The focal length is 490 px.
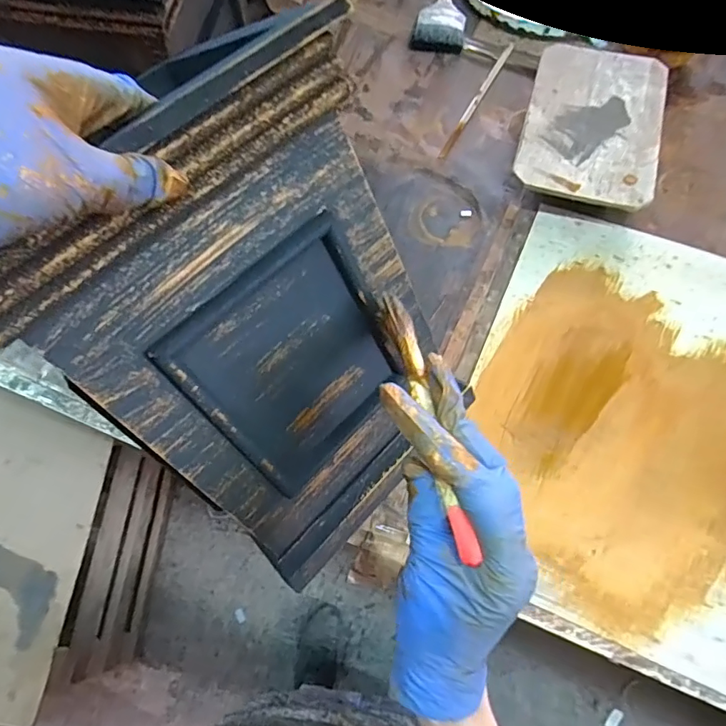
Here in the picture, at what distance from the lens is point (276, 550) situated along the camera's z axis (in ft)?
1.137

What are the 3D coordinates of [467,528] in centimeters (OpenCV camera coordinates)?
(4.7, 7.5, 22.2)

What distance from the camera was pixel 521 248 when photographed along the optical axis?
0.596m

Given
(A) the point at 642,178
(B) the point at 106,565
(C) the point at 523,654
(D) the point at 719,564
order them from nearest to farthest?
(D) the point at 719,564, (A) the point at 642,178, (B) the point at 106,565, (C) the point at 523,654

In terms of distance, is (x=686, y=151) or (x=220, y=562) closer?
(x=686, y=151)

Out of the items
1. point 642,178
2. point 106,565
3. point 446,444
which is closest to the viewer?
point 446,444

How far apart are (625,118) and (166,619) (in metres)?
1.260

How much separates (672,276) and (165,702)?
1.230 meters

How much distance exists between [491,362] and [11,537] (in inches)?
31.34

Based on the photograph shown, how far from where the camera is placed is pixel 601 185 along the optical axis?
0.561 metres

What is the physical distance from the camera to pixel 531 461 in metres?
0.497

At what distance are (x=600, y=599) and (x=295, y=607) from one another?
0.821 metres

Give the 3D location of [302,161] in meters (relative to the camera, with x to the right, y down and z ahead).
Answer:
(-0.032, -0.107, 0.261)

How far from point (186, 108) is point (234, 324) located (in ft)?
0.354

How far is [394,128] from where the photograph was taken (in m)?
0.671

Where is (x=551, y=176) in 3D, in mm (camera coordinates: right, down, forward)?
(217, -216, 568)

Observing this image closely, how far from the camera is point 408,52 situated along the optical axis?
0.720m

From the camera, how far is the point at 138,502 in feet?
3.390

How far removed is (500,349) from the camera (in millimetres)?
547

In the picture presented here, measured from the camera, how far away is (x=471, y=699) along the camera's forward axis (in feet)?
0.777

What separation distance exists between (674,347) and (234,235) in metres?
0.501

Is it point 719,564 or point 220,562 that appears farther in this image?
point 220,562

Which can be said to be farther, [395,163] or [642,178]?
[395,163]
